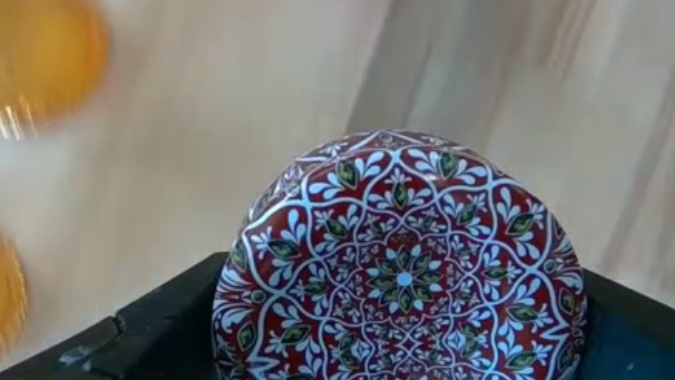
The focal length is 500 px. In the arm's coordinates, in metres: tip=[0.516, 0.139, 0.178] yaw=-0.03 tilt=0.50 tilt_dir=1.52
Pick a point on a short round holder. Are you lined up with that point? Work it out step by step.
Short round holder: pixel (402, 297)
Going straight down, the gripper lands at: (386, 289)
Offset right in the picture ≈ -0.001 m
Offset up in the picture ≈ 0.000 m
Picture right, in the arm's axes = (cos(yaw), sin(yaw)) = (cos(-0.03), sin(-0.03)) = (1.000, -0.030)
Picture up, in the arm's axes = (-sin(yaw), cos(yaw)) = (0.030, 1.000)
Move = offset right * picture right + offset up * picture up = -0.001 * (1.000, -0.030) + 0.000 * (0.030, 1.000) = (-0.001, 0.000) m
New position = tip + move = (0.516, 0.139) + (-0.001, 0.000) = (0.515, 0.139) m
Distance to move = sqrt((-0.001)^2 + 0.000^2) = 0.001 m
Lined up (within 0.02 m)? 0.001 < 0.02, so yes
